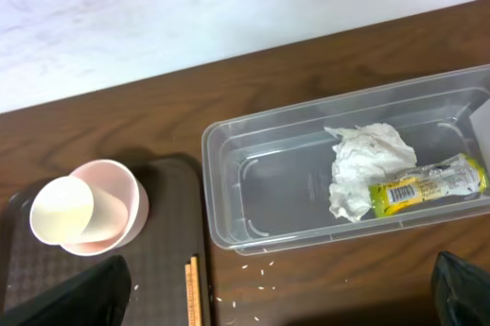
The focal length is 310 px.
(1) What is the forward (approach-axis) distance from the jaw tips to the pink bowl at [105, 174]? In centimetres, please.
Solution: 28.8 centimetres
(2) How big is the sideways gap from the hand to the pink bowl, and which way? In centimetres, please.
Solution: 22.4 centimetres to the left
